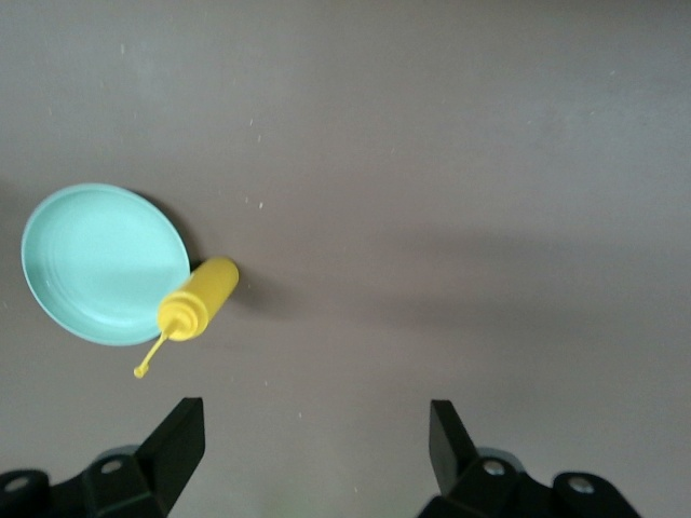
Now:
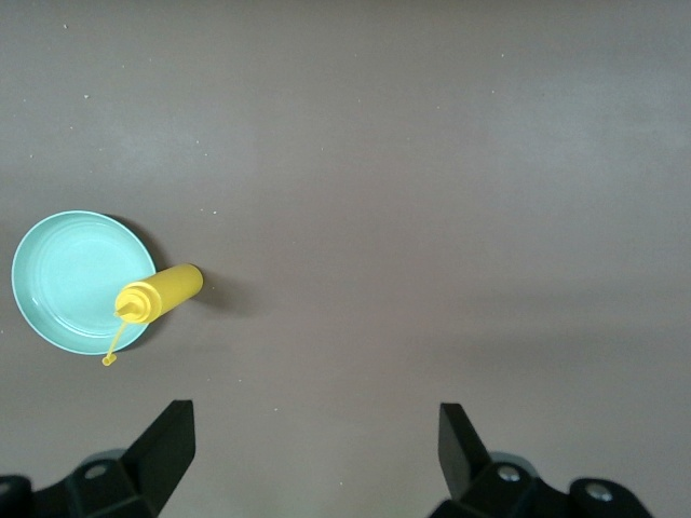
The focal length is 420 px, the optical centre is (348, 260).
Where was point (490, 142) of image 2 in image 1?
[576, 168]
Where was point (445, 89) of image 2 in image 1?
[540, 101]
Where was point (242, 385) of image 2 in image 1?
[268, 388]
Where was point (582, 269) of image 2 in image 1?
[641, 311]
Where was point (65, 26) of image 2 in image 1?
out of view
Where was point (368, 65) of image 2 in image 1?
[460, 60]
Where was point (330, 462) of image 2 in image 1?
[349, 470]
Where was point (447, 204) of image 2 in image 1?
[517, 228]
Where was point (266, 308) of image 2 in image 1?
[305, 313]
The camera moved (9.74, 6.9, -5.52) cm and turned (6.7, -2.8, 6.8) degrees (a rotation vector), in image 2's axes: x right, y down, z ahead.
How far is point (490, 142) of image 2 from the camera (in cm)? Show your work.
In image 1: (576, 168)
Lens distortion: small
With the camera's turn undone = (576, 168) rotated by (-6.7, 2.8, -6.8) degrees = (588, 189)
Disparity in x = 588 - 490 = 98 px
Pixels from centre = 588 - 348 = 240 px
Depth = (focal length × move right - pixels from centre × move ahead) / disparity = (420 × 9.74 - 240 × (-5.52)) / 98 = (4090.8 - (-1324.8)) / 98 = 5415.6 / 98 = 55.3 cm
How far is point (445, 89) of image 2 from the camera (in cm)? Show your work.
In image 1: (540, 101)
Lens distortion: small
With the camera's turn undone = (540, 101) rotated by (-6.7, 2.8, -6.8) degrees = (540, 130)
Disparity in x = 540 - 445 = 95 px
Pixels from centre = 540 - 348 = 192 px
Depth = (focal length × move right - pixels from centre × move ahead) / disparity = (420 × 9.74 - 192 × (-5.52)) / 95 = (4090.8 - (-1059.84)) / 95 = 5150.64 / 95 = 54.2 cm
